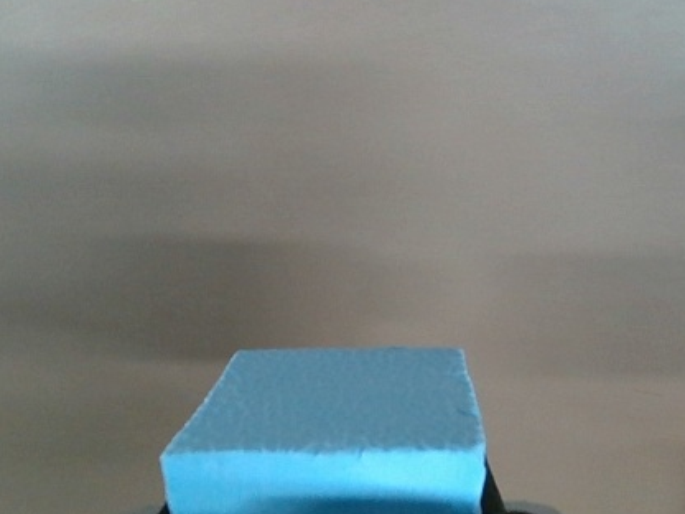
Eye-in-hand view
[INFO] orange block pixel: no orange block in this image
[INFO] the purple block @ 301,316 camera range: not in view
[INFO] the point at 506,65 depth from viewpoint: 26.9 centimetres
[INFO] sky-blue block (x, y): 328,470
